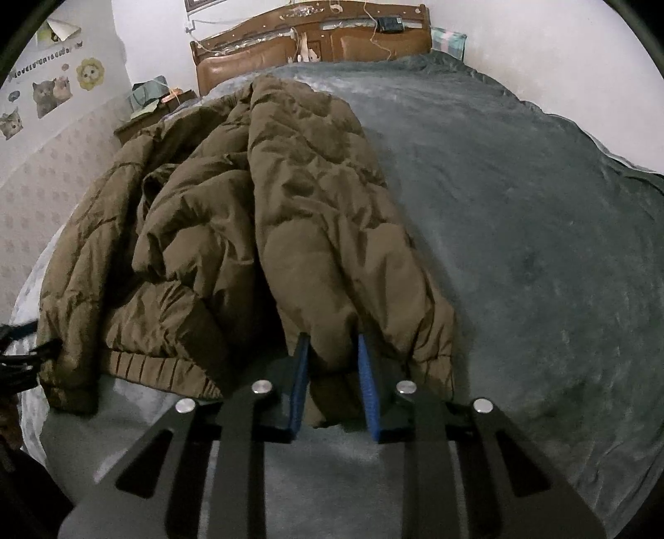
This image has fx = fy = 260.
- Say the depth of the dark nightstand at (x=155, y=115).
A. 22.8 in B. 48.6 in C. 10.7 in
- B
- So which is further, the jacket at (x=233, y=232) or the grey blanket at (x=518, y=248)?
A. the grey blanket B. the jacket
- A
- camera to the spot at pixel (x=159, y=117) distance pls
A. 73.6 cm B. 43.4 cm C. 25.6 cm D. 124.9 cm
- D
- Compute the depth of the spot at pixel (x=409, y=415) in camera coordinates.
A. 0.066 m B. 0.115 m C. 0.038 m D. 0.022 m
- A
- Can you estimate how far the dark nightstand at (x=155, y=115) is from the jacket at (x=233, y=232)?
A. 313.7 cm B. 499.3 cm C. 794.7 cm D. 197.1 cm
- D
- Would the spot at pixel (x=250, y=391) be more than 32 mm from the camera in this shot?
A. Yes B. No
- A
